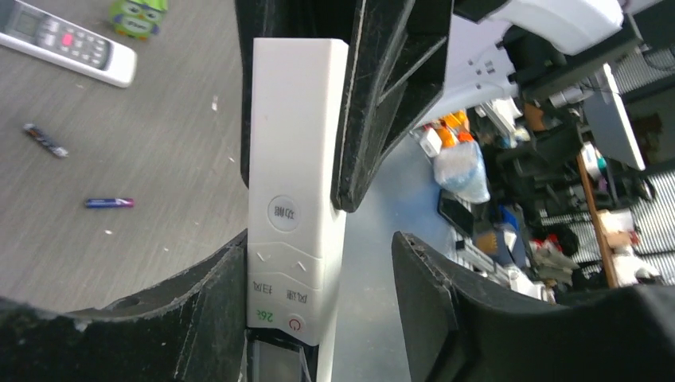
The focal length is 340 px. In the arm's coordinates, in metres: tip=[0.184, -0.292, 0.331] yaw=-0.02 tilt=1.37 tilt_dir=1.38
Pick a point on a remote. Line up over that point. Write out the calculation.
Remote: pixel (36, 33)
Going straight down, the gripper lands at: (136, 303)
Offset right in the image ≈ -0.162 m
Offset up in the image ≈ 0.261 m
Image right, in the arm's axes = (cos(yaw), sin(yaw)) = (cos(-0.02), sin(-0.02)) = (1.000, -0.020)
Image up, in the arm's axes = (-sin(yaw), cos(yaw)) = (0.020, 1.000)
Move = offset right · image right + offset up · image up = -0.162 · (1.000, -0.020) + 0.261 · (0.020, 1.000) = (-0.157, 0.264) m
Goal = tip + move = (0.184, -0.292) + (-0.157, 0.264) = (0.027, -0.028) m
Distance to move = √((-0.157)² + 0.264²) = 0.307 m
Lined up to begin with (within 0.02 m)? 0.307 ≥ 0.02, so no
